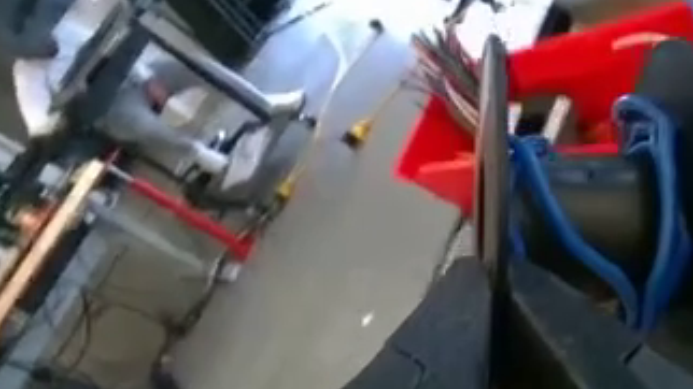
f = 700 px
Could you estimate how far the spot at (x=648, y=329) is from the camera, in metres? 0.114
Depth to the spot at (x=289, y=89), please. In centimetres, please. 389.6
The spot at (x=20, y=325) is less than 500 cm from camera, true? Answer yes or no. Yes.
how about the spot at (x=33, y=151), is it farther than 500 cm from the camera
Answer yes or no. No.
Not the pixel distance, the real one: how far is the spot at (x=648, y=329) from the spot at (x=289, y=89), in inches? 151.5
